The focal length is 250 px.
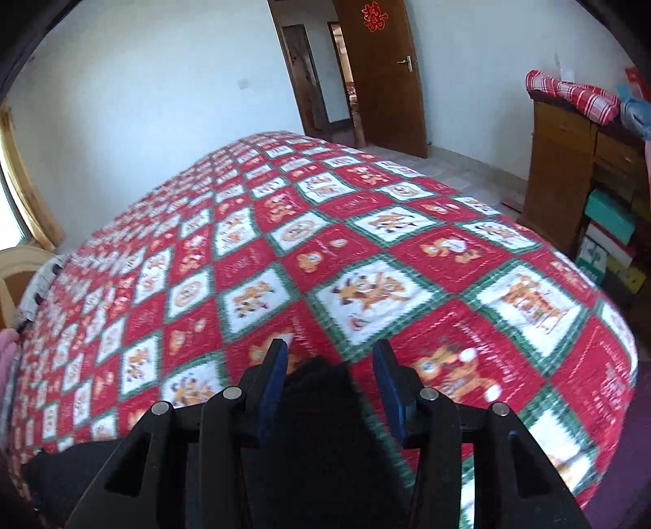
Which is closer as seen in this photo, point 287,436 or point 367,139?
point 287,436

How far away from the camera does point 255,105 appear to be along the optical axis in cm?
180.2

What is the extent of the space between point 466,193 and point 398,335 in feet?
5.664

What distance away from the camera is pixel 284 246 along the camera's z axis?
0.346 metres

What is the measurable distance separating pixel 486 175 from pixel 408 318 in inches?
79.60

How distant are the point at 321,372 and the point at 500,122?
6.452 ft

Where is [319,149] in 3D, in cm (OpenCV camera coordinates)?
(-2.8, -41.9, 72.4)

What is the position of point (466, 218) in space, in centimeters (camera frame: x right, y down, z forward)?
(18.3, -8.1, 28.7)

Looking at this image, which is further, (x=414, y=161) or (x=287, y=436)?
(x=414, y=161)

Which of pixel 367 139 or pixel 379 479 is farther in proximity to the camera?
pixel 367 139

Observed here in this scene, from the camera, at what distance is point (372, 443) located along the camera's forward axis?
12.0 cm

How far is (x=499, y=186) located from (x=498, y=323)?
1.918m

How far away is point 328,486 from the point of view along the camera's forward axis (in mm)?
107

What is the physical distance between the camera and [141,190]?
5.603 ft

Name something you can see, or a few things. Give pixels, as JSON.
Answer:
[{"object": "wooden cabinet", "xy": [570, 175]}]

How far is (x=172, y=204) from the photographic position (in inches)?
28.16

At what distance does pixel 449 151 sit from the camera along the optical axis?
1.791 m

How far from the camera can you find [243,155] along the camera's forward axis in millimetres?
836
